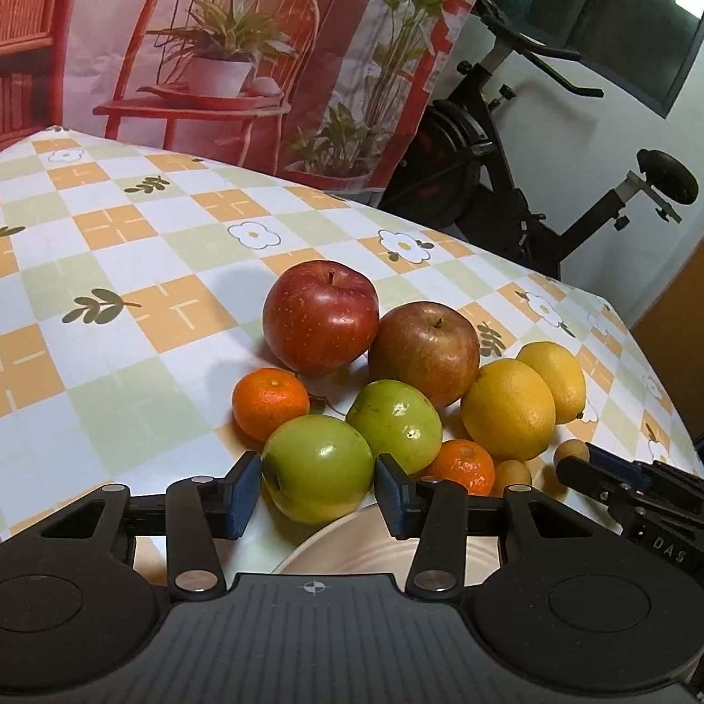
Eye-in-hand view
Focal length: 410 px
(1) Determine whether the green apple seen at <318, 465> is narrower than 7 cm. (yes/no)
Solution: yes
(2) Out of the green apple seen at <318, 465> and the exercise bike seen at <436, 189>, which is closer in? Use a full sentence.
Solution: The nearer to the camera, of the green apple seen at <318, 465> and the exercise bike seen at <436, 189>, is the green apple.
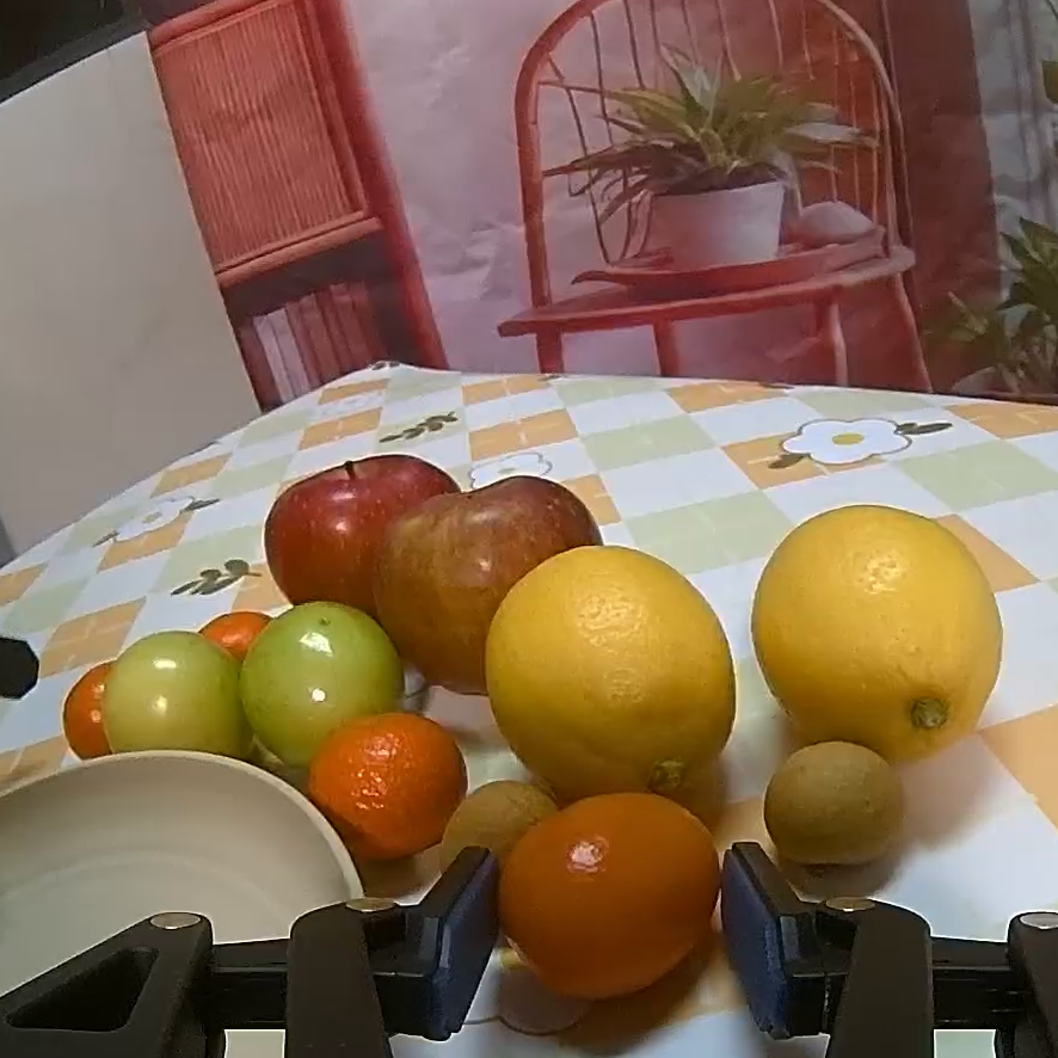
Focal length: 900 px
(3) Determine whether the tangerine seen at <608, 891> is narrower than 8.5 cm. (yes/no)
Solution: yes
(4) Out of the cream plate seen at <44, 868> and the tangerine seen at <608, 891>, which is closer in? Use a full sentence.
Solution: The nearer to the camera, of the cream plate seen at <44, 868> and the tangerine seen at <608, 891>, is the tangerine.
